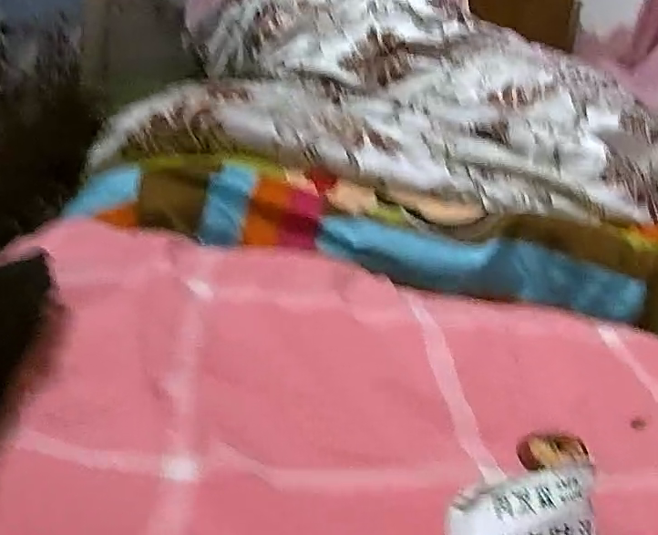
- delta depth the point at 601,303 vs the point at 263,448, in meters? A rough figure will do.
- 0.42 m.
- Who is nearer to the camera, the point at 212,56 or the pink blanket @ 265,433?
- The pink blanket @ 265,433.
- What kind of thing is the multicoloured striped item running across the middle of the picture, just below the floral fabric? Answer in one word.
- Blanket
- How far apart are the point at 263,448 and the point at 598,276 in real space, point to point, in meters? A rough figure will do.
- 0.53 m.
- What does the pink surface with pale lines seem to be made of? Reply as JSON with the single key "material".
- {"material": "fabric"}
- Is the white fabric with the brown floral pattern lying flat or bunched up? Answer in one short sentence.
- It is bunched up in a heap.
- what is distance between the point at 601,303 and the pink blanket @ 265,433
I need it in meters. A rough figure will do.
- 0.53 m.
